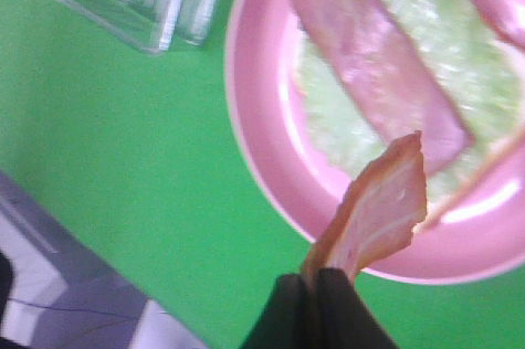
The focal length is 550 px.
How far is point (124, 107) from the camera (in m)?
0.425
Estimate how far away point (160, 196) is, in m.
0.420
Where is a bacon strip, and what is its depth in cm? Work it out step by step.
Pixel: (373, 56)
Endpoints: (345, 86), (410, 42)
Size in the image = √((410 − 345)² + (86 − 42)²) = 78 px
True size ≈ 4.1 cm
Depth = focal length × true size / size in the image = 550 × 4.1 / 78 = 28.9 cm
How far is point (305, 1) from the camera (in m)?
0.305
